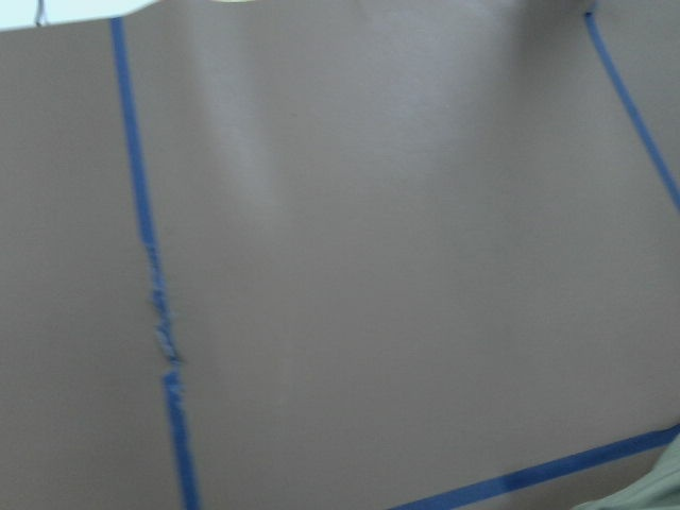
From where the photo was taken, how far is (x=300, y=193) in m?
0.36

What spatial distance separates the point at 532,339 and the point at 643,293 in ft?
0.31

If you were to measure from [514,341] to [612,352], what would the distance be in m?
0.07

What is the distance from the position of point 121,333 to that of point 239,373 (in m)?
0.08

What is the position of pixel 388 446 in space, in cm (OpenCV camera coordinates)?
(3.0, 11.7, 30.8)

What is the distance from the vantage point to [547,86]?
1.348 feet

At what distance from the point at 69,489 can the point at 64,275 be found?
5.22 inches

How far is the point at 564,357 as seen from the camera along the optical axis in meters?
0.33

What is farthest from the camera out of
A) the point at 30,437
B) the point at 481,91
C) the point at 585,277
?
the point at 481,91

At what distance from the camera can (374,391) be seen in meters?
0.32

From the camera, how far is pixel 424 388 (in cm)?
32.1

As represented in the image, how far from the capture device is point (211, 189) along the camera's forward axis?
1.169ft

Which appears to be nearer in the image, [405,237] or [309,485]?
[309,485]

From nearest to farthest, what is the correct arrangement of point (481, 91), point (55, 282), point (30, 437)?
point (30, 437) < point (55, 282) < point (481, 91)

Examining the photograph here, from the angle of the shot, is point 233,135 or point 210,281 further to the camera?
point 233,135

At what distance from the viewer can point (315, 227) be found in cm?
35.3

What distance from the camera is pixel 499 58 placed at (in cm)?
41.7

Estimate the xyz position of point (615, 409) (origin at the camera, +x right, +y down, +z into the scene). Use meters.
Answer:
(0.182, 0.100, 0.325)

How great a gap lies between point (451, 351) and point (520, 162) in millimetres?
161

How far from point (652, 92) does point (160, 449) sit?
469 millimetres

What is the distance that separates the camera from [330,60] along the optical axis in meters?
0.40

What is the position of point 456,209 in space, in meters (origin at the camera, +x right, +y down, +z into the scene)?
(0.086, -0.036, 0.367)

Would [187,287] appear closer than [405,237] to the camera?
Yes
